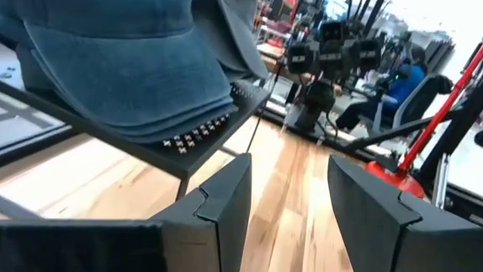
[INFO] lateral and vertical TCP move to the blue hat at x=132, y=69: 12.3cm left, 1.9cm up.
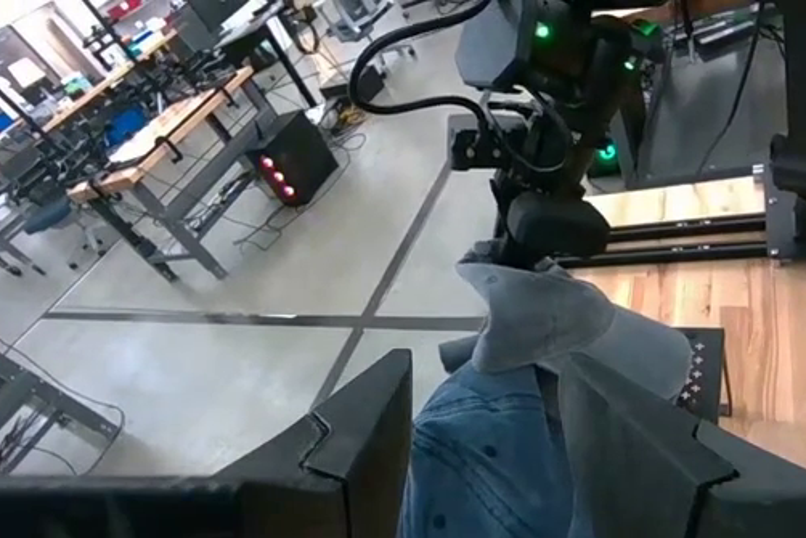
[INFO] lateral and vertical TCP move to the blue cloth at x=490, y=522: 2.2cm right, 20.9cm down.
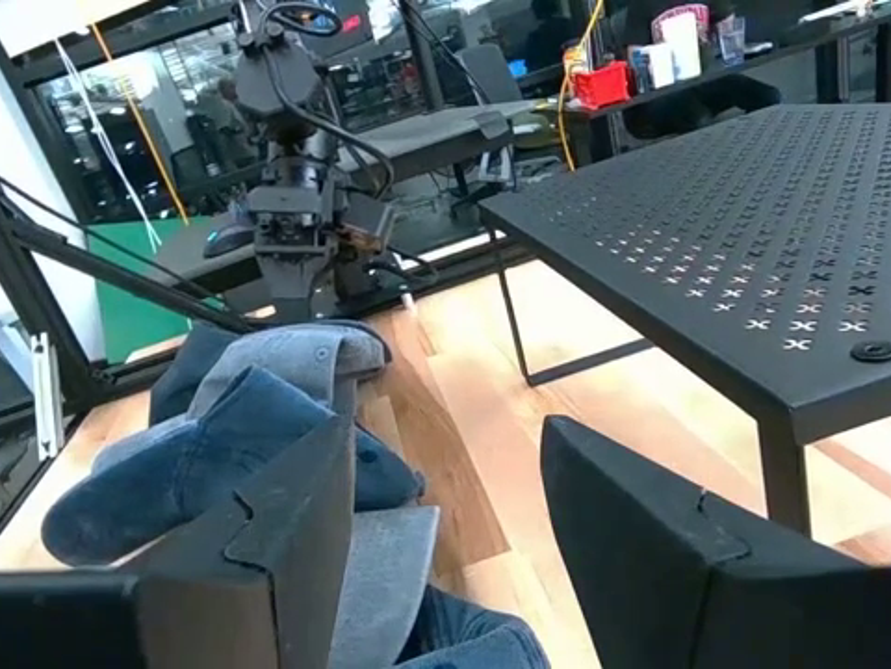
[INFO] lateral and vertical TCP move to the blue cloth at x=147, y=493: 14.8cm left, 13.9cm down.
